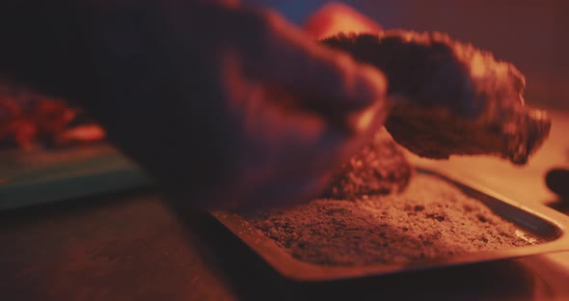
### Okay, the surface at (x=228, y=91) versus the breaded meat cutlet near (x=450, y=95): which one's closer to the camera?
The surface at (x=228, y=91).

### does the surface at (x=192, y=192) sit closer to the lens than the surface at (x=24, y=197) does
Yes.

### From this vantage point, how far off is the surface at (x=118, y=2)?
29.7 cm.

